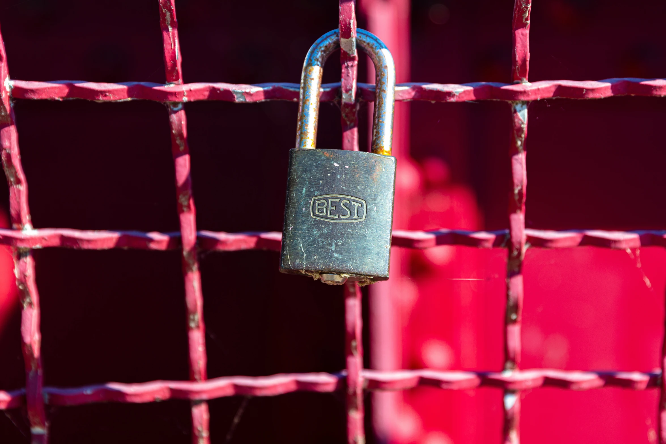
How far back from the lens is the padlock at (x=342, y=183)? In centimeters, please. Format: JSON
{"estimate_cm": 25.3}

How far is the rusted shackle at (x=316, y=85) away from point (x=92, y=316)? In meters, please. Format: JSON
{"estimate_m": 0.183}

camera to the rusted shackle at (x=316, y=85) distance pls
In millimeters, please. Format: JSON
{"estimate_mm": 262}

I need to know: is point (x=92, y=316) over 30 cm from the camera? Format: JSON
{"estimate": true}

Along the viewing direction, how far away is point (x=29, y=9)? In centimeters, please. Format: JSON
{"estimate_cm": 32.7}

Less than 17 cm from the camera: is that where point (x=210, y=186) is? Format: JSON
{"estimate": false}

